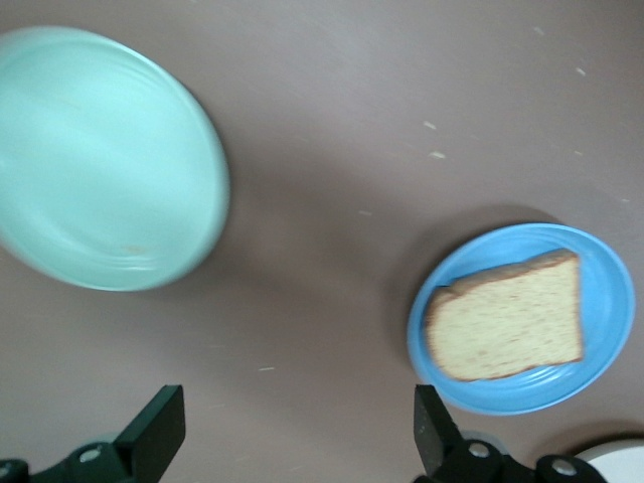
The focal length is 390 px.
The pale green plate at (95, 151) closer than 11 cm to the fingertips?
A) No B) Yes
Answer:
A
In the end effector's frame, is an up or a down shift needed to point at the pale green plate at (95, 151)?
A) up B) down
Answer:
A
